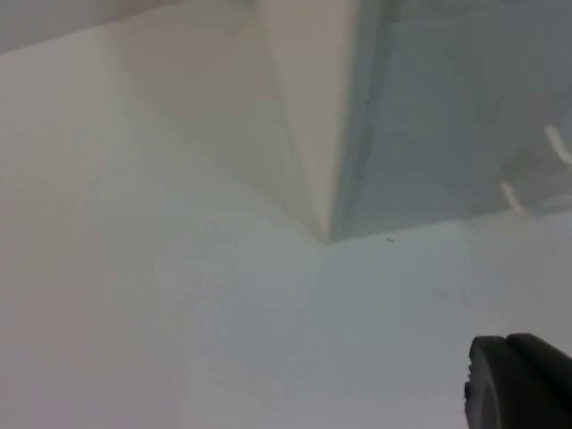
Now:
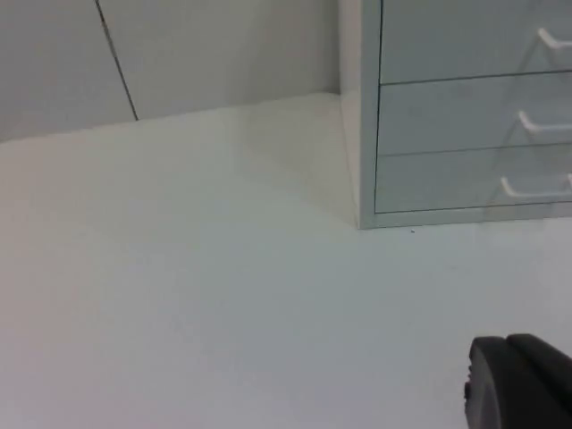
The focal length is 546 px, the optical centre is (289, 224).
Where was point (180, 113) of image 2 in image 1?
[57, 47]
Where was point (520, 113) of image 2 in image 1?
[557, 138]
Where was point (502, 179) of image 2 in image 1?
[511, 190]
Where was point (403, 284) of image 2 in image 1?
[391, 328]
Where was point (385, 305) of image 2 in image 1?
[374, 363]
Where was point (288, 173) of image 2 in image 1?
[227, 155]
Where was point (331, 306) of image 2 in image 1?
[310, 372]
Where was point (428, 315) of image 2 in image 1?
[424, 372]
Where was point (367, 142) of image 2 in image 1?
[352, 180]
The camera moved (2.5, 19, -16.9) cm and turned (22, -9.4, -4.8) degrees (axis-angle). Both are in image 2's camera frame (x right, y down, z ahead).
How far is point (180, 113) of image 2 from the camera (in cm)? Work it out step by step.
Match in image 1: (57, 47)
Lens distortion: small
Without the rotation = (57, 47) rotated by (-22, 9.4, 4.8) degrees = (172, 253)
Disparity in y = 253 - 113 = 140 px
Pixels from centre = 253 - 224 = 29 px
Depth = (focal length * move down - pixels from centre * move ahead) / disparity = (546 * 19 - 29 * (-16.9)) / 140 = (10374 - (-490.1)) / 140 = 10864.1 / 140 = 77.6 cm
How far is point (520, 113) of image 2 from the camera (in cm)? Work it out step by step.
Match in image 1: (557, 138)
Lens distortion: small
Without the rotation = (557, 138) rotated by (-22, 9.4, 4.8) degrees = (686, 383)
Disparity in y = 383 - 113 = 270 px
Pixels from centre = 383 - 224 = 159 px
Depth = (focal length * move down - pixels from centre * move ahead) / disparity = (546 * 19 - 159 * (-16.9)) / 270 = (10374 - (-2687.1)) / 270 = 13061.1 / 270 = 48.4 cm
